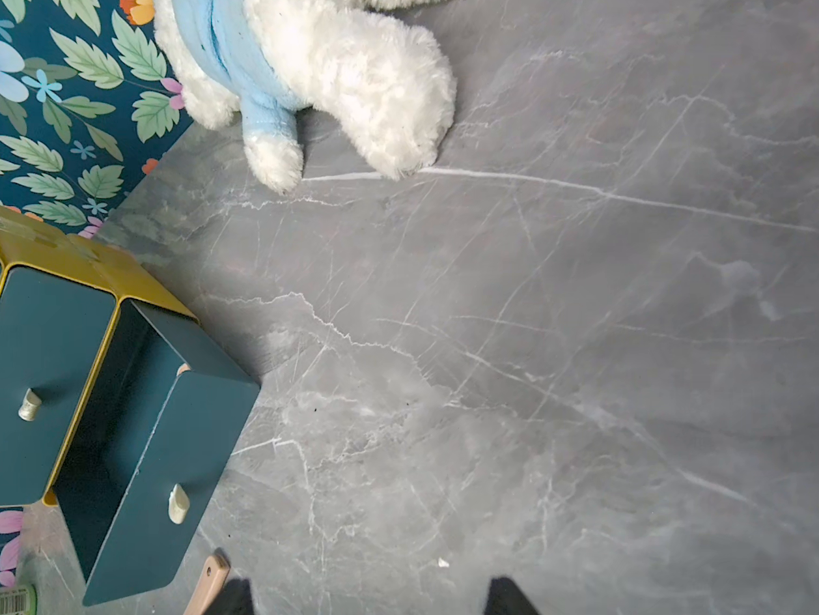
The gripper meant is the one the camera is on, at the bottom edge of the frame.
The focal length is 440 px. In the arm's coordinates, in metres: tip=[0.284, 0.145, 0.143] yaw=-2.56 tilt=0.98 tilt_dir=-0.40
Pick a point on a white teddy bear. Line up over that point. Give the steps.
White teddy bear: at (273, 43)
Spot straight below the gripper: (557, 550)
Gap right in the picture ≈ -0.110 m
Gap up in the picture ≈ 0.277 m
Picture right, in the arm's axes = (cos(yaw), sin(yaw)) = (cos(-2.56), sin(-2.56)) = (-0.836, -0.549)
Picture up, in the arm's axes = (-sin(yaw), cos(yaw)) = (0.549, -0.836)
Move = gap right × picture right + gap up × picture up = -0.110 × (-0.836, -0.549) + 0.277 × (0.549, -0.836) = (0.244, -0.171) m
Target = tip + move = (0.284, 0.145) + (0.244, -0.171) = (0.528, -0.026) m
Distance to move = √(0.244² + (-0.171)²) = 0.298 m
Lined up before moving (within 0.02 m)? 0.298 ≥ 0.02, so no
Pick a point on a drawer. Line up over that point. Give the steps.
Drawer: at (51, 318)
Spot straight below the gripper: (557, 550)
Gap right in the picture ≈ -0.303 m
Gap up in the picture ≈ 0.138 m
Picture right, in the arm's axes = (cos(yaw), sin(yaw)) = (cos(-2.56), sin(-2.56)) = (-0.836, -0.549)
Picture up, in the arm's axes = (-sin(yaw), cos(yaw)) = (0.549, -0.836)
Move = gap right × picture right + gap up × picture up = -0.303 × (-0.836, -0.549) + 0.138 × (0.549, -0.836) = (0.329, 0.051) m
Target = tip + move = (0.284, 0.145) + (0.329, 0.051) = (0.613, 0.196) m
Distance to move = √(0.329² + 0.051²) = 0.333 m
Lined up before moving (within 0.02 m)? 0.333 ≥ 0.02, so no
